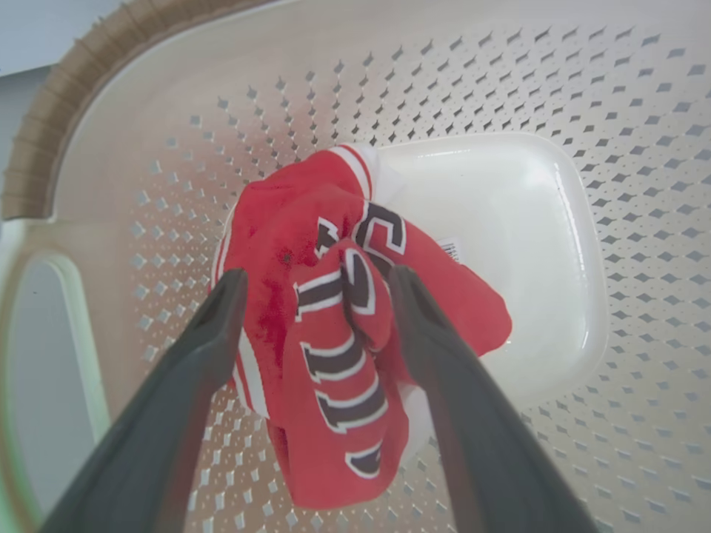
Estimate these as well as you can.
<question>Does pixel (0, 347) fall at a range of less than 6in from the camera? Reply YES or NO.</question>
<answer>YES</answer>
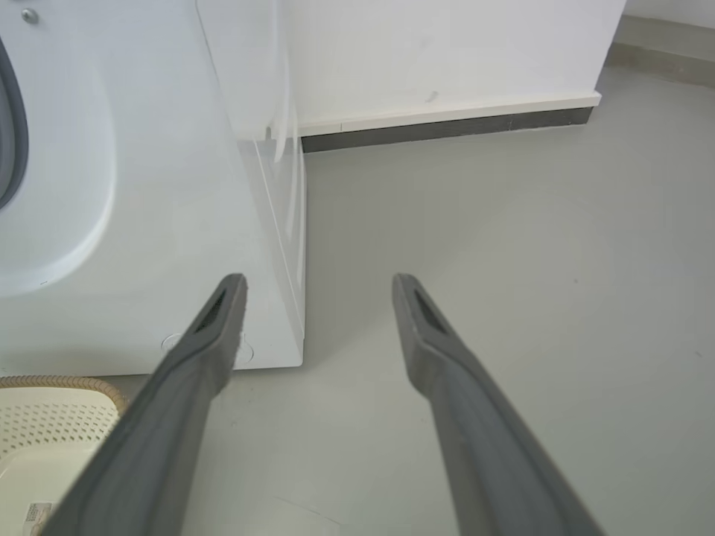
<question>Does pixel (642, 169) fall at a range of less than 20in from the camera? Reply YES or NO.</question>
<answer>NO</answer>
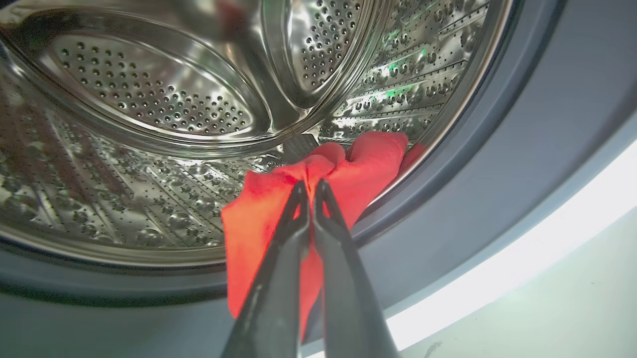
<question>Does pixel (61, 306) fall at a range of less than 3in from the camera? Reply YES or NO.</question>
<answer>NO</answer>
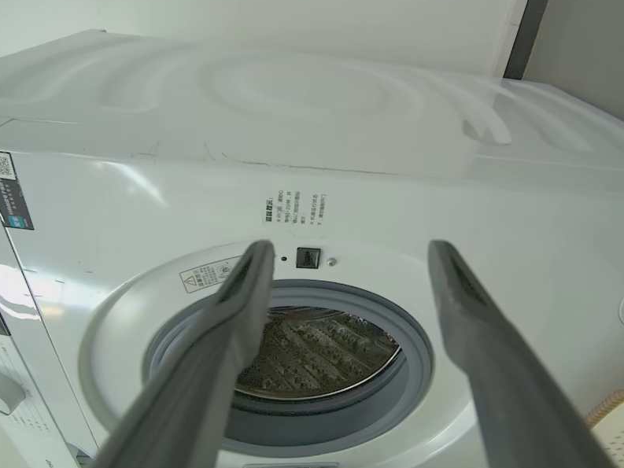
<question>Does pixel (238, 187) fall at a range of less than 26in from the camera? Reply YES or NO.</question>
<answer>YES</answer>
